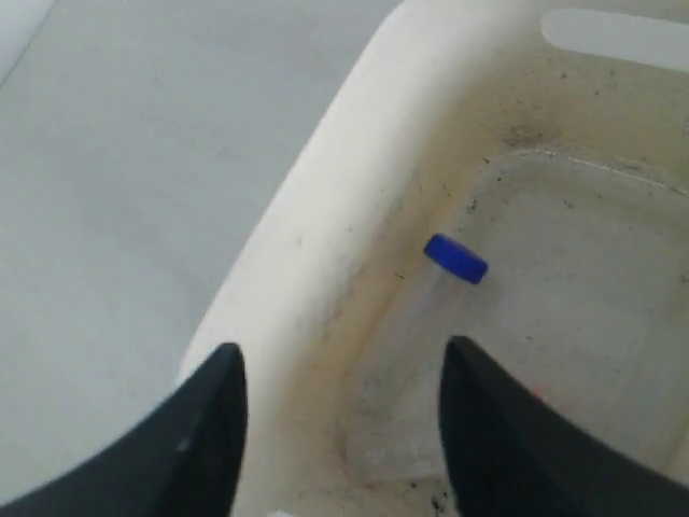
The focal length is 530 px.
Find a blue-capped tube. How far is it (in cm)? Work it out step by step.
Location: (455, 259)
Edges: (384, 480), (439, 234)
Apparent size = sqrt((439 - 384)**2 + (480 - 234)**2) = 252 px
Real size ~ 13.5 cm
Distance = focal length * real size / apparent size = 530 * 13.5 / 252 = 28.4 cm
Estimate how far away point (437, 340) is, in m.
0.30
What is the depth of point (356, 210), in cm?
24.7
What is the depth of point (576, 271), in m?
0.28
